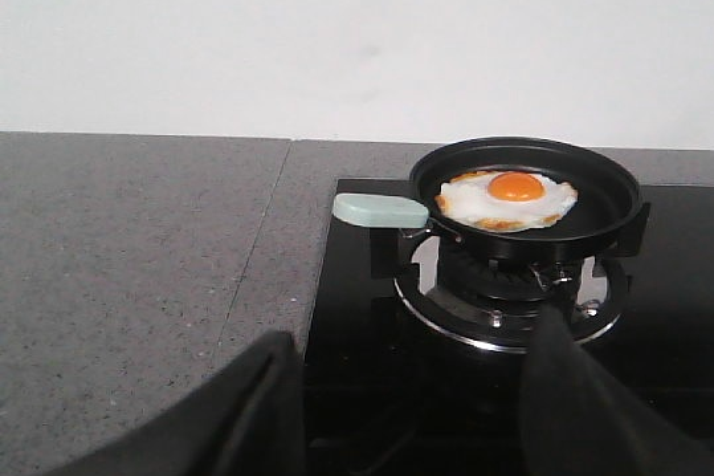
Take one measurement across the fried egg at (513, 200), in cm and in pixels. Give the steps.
Physical span ≈ 10.1 cm
Endpoints: (436, 198), (575, 203)
Span in pixels = √((575 - 436)² + (203 - 198)²) = 139 px
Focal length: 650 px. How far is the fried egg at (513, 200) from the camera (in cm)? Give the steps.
Distance = focal length × physical span / span in pixels = 650 × 10.1 / 139 = 47.2 cm
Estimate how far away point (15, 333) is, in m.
0.448
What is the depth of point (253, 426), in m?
0.090
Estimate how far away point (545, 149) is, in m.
0.525
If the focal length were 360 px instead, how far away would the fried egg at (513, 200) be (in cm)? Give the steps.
Distance = focal length × physical span / span in pixels = 360 × 10.1 / 139 = 26.2 cm
